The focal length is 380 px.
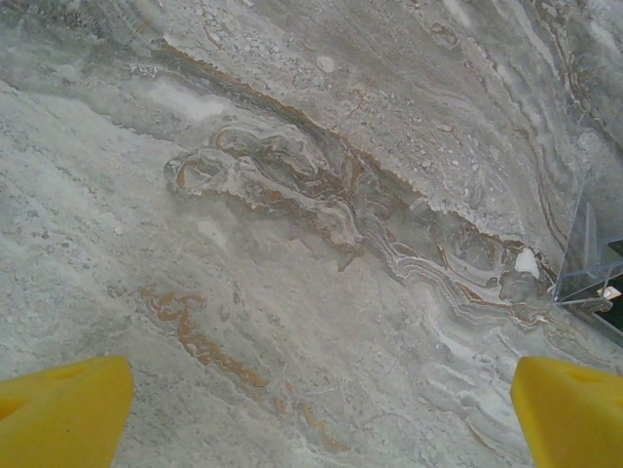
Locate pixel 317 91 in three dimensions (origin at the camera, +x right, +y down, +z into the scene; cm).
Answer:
(0.1, -8.0, 21.2)

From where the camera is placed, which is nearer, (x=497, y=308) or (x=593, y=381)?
(x=593, y=381)

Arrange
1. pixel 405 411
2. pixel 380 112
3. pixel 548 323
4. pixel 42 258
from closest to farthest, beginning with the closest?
pixel 42 258 → pixel 405 411 → pixel 380 112 → pixel 548 323

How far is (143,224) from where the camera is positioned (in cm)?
17.1

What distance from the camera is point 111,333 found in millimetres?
161

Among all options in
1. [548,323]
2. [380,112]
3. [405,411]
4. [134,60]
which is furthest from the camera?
[548,323]

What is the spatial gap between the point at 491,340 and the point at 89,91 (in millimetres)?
253

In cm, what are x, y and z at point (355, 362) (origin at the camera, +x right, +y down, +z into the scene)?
(2.1, 6.6, 19.8)

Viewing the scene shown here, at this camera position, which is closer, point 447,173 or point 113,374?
point 113,374

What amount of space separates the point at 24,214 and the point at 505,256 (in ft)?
0.848

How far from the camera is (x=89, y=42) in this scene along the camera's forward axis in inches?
6.83

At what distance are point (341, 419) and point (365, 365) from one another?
0.029 meters

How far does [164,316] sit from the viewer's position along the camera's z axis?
0.169m

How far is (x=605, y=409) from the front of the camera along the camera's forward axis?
0.212 feet

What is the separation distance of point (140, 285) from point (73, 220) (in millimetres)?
39

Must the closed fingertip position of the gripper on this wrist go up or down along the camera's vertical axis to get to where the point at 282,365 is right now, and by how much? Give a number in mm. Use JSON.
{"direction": "down", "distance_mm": 28}

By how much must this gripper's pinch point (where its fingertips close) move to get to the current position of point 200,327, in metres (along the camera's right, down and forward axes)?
(-0.054, 0.007, 0.081)

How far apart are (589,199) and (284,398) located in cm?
26.1

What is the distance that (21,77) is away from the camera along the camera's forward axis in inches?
6.38

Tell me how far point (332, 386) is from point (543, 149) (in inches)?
8.71

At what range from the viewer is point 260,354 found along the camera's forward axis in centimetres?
18.2

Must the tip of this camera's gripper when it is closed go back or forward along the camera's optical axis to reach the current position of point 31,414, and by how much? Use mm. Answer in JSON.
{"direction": "back", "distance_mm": 29}

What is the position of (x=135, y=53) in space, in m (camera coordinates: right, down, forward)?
(-0.086, -0.086, 0.180)

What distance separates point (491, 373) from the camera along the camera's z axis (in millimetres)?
228

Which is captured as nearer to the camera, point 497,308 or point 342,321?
point 342,321

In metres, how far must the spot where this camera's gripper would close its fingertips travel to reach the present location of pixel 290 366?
0.098

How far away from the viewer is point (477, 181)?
0.802 ft
